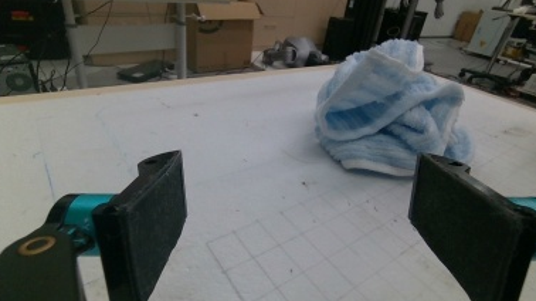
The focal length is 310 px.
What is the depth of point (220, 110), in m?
0.36
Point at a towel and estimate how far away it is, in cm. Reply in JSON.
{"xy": [386, 115], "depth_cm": 27.0}
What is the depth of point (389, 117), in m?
0.27
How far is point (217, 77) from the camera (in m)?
0.47
